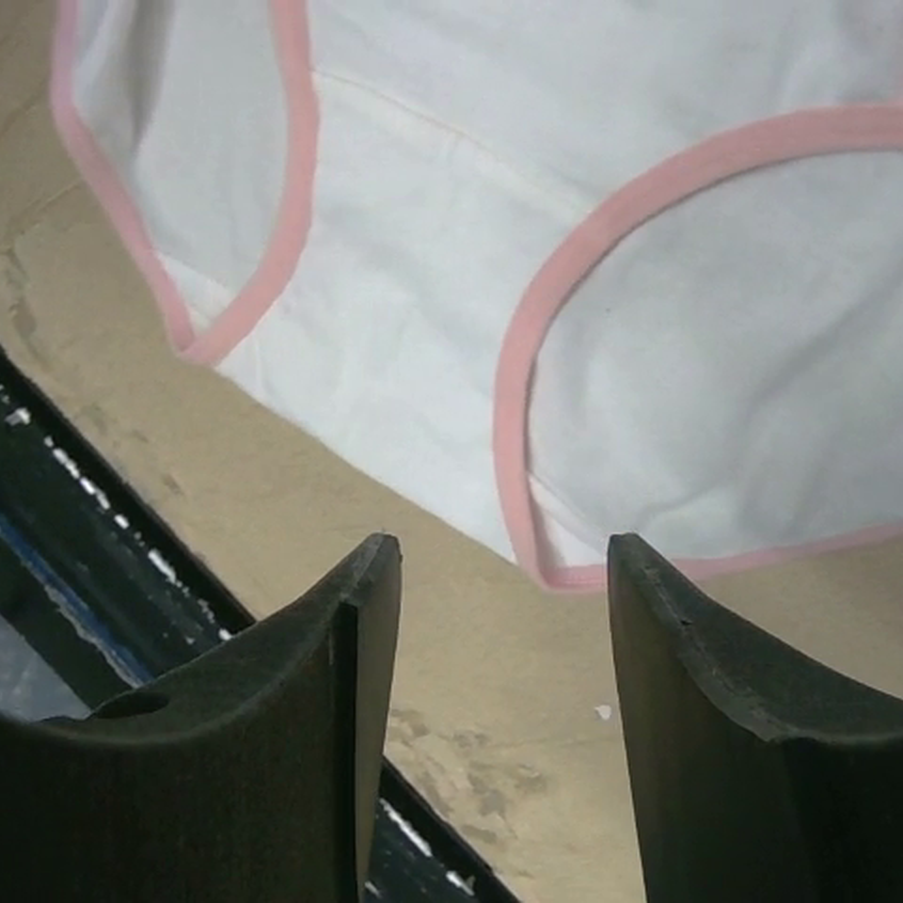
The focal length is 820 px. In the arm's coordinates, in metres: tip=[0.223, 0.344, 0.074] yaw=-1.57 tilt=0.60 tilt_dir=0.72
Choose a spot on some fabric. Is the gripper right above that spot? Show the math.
Fabric: at (747, 281)
Spot straight below the gripper: (610, 424)
Error right in the picture: about 0.028 m
Error up in the picture: about 0.038 m
Picture right, in the arm's axes = (cos(yaw), sin(yaw)) = (cos(-1.57), sin(-1.57)) = (0.001, -1.000)
Picture up, in the arm's axes = (-sin(yaw), cos(yaw)) = (1.000, 0.001)
Move = error right * picture right + error up * picture up = 0.028 * (0.001, -1.000) + 0.038 * (1.000, 0.001) = (0.038, -0.028) m
Goal = tip + move = (0.223, 0.344) + (0.038, -0.028) = (0.261, 0.316) m
Distance to move = sqrt(0.038^2 + (-0.028)^2) = 0.047 m
Lined up (within 0.02 m)? 0.047 >= 0.02, so no
